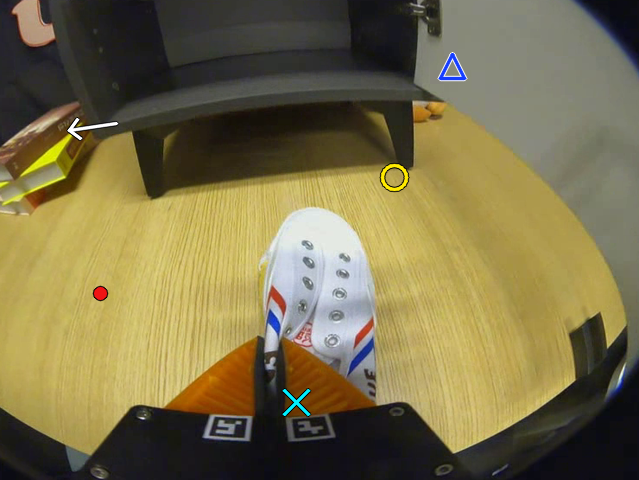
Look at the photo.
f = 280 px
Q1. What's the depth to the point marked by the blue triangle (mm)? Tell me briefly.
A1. It's roughly 175 mm from the lens.

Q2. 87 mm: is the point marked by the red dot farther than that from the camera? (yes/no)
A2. yes

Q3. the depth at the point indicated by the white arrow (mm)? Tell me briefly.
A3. It's about 305 mm away.

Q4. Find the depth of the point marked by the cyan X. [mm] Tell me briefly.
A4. 89 mm or so.

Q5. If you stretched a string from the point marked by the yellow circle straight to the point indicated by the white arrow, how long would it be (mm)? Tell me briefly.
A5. Around 522 mm, point to point.

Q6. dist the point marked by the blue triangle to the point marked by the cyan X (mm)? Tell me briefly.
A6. Approximately 277 mm.

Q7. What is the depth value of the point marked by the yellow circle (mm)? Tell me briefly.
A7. Depth: 309 mm.

